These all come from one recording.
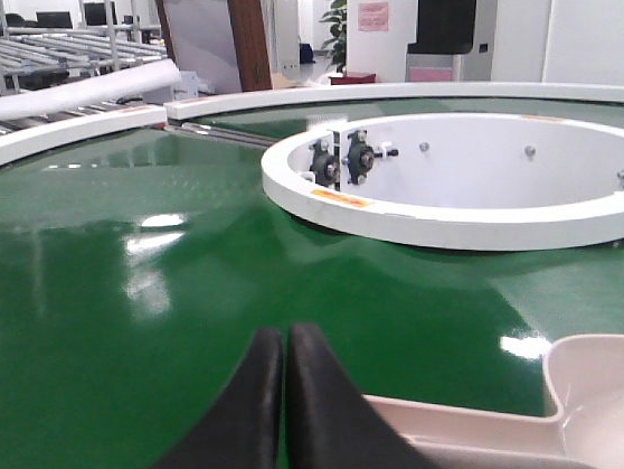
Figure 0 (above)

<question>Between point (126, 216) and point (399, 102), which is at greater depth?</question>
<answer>Point (399, 102)</answer>
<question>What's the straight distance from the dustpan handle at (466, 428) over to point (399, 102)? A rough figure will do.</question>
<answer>Approx. 1.41 m</answer>
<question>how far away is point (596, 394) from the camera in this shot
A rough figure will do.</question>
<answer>Approx. 0.36 m</answer>
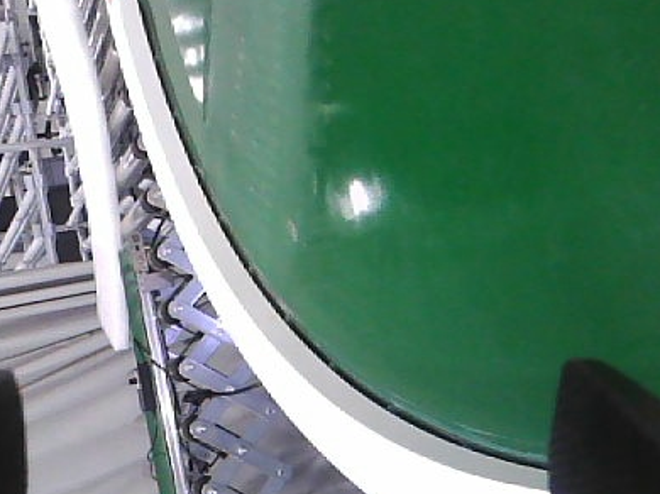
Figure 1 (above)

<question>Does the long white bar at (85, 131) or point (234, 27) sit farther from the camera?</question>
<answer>The long white bar at (85, 131)</answer>
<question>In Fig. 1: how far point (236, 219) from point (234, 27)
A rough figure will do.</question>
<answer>Approx. 0.23 m</answer>
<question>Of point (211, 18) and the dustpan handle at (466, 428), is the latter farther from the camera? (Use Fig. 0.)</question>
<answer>No</answer>
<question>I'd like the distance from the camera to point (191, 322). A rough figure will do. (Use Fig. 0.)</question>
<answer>Approx. 0.48 m</answer>
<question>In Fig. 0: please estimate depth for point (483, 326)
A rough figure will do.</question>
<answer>Approx. 0.46 m</answer>
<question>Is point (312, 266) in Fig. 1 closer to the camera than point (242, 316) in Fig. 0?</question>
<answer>No</answer>
